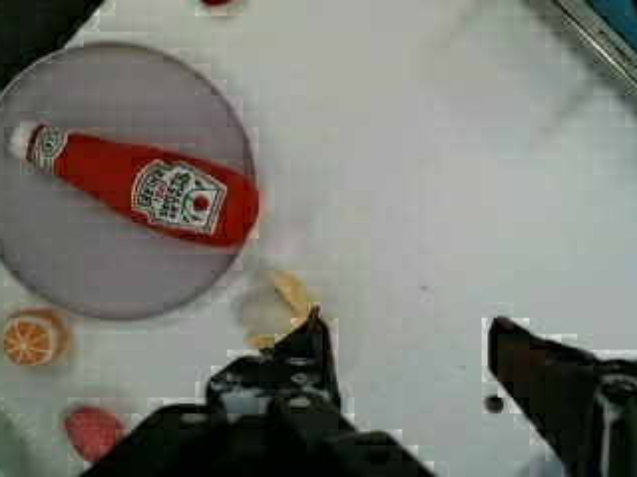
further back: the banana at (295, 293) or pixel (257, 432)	The banana at (295, 293)
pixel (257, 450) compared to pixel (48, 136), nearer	Pixel (257, 450)
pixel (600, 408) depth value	4.9 inches
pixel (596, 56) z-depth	23.1 inches
